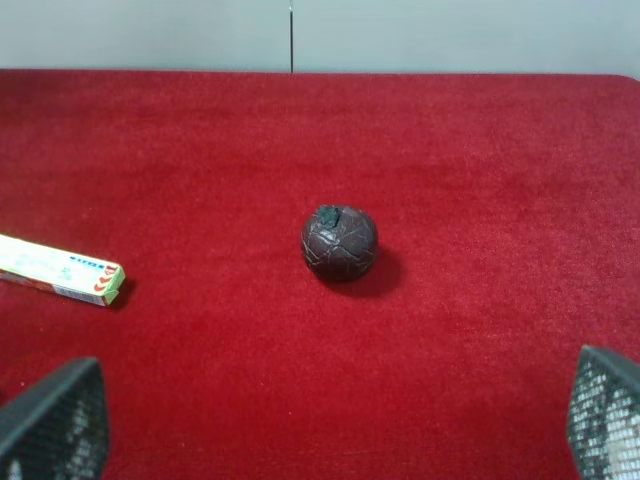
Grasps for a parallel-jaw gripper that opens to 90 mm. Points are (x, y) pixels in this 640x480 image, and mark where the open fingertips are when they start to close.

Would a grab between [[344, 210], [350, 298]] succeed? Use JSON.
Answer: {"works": true}

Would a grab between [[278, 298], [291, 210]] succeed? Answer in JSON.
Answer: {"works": false, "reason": "misses"}

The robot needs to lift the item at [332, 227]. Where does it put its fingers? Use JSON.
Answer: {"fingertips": [[286, 247], [391, 256]]}

